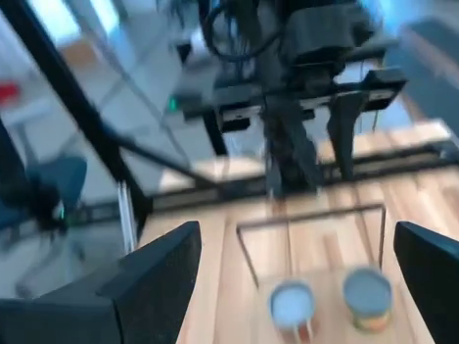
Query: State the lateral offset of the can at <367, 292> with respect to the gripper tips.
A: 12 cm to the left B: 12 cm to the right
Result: B
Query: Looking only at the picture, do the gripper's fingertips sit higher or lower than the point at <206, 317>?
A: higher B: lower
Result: A
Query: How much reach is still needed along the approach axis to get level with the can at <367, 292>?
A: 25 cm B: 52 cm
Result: A
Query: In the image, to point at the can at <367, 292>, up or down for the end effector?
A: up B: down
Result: B
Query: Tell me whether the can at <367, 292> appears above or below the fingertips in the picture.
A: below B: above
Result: A
